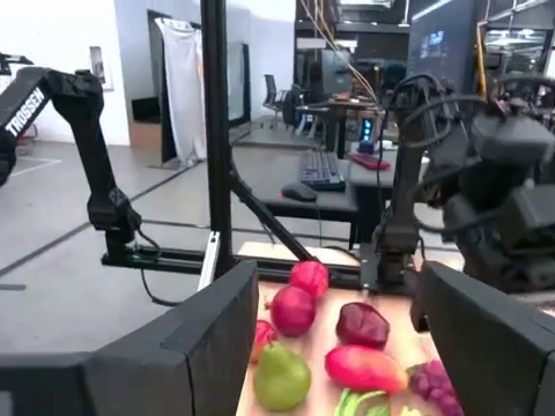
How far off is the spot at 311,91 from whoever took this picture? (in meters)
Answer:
3.724
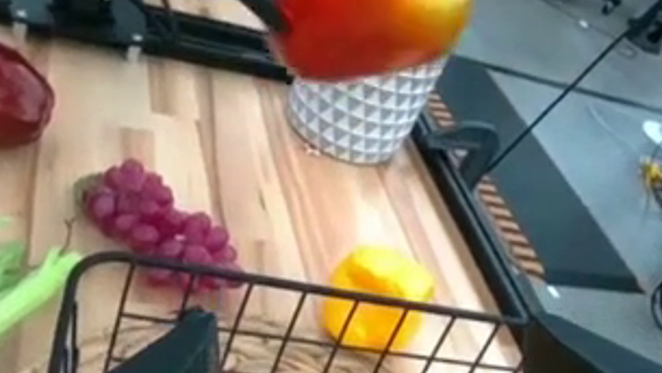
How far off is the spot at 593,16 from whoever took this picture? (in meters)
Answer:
4.825
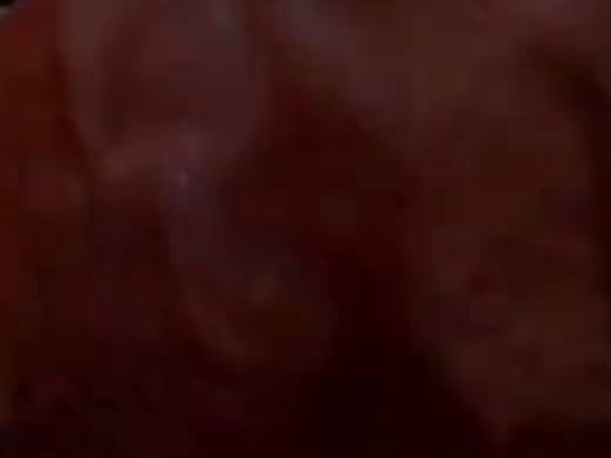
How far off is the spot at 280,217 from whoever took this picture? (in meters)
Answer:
0.057
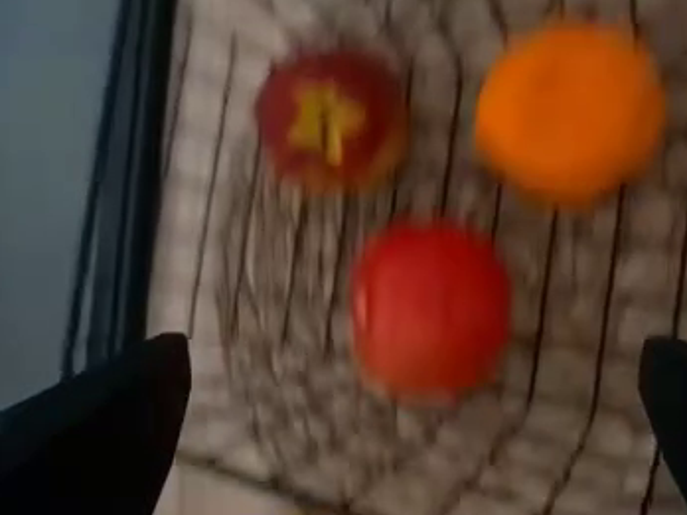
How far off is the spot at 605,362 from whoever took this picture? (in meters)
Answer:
0.281
